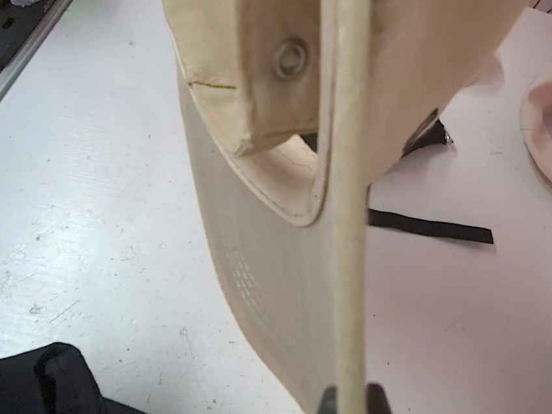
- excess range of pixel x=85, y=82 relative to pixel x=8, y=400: 6.9 inches.
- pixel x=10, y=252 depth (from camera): 14.7 inches.
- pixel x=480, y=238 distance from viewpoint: 15.9 inches.
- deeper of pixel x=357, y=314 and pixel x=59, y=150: Pixel x=59, y=150.
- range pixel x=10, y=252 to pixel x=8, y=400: 5.1 inches.
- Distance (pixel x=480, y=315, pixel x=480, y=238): 2.7 inches.
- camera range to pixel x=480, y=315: 14.9 inches.
